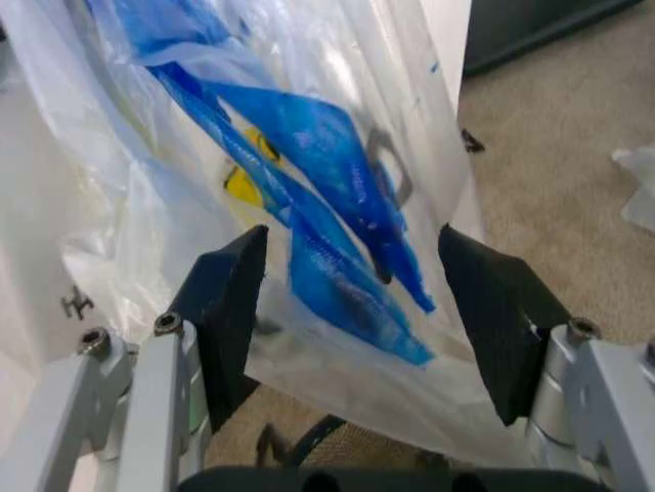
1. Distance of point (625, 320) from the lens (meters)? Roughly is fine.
Roughly 0.49 meters.
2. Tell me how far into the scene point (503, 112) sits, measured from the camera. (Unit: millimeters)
Roughly 789 millimeters.
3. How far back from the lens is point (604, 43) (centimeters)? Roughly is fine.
Roughly 87 centimeters.
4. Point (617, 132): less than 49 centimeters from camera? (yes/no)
No.
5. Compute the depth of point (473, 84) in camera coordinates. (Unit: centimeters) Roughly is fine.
Roughly 87 centimeters.
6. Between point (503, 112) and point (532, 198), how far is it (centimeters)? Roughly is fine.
Roughly 23 centimeters.
